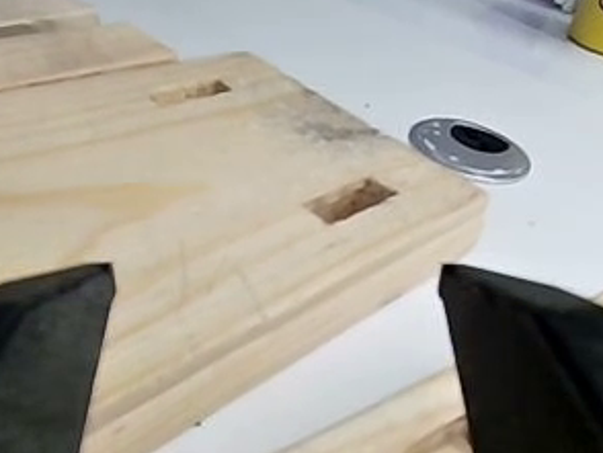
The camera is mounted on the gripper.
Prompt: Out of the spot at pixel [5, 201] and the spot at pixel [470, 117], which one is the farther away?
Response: the spot at pixel [470, 117]

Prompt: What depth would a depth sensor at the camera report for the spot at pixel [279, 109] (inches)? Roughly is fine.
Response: 10 in

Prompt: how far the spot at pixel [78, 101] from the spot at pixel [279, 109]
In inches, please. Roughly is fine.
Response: 3 in

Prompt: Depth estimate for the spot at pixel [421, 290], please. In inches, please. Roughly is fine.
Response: 8 in

